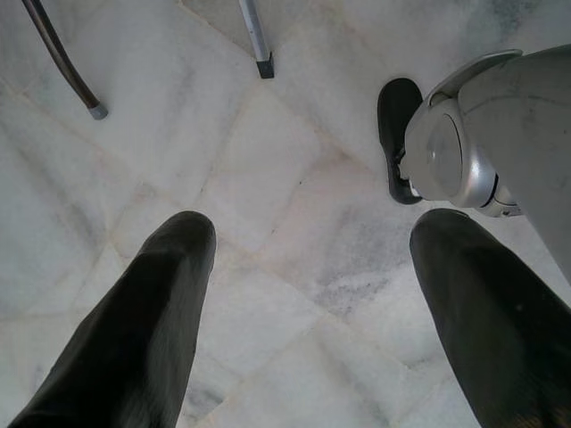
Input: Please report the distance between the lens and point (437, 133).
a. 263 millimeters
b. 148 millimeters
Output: a.
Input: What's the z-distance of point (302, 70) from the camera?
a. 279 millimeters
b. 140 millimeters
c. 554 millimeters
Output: c.
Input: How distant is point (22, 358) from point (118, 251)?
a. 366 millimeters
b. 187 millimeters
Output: a.
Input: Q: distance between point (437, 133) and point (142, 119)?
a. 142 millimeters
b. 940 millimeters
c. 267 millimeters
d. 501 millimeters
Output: d.
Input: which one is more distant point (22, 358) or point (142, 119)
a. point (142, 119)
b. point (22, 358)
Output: b.
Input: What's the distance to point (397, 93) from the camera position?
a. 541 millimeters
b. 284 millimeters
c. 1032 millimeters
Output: a.
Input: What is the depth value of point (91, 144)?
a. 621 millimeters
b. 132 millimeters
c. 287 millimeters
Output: a.
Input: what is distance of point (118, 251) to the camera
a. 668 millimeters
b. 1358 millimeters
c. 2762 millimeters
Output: a.
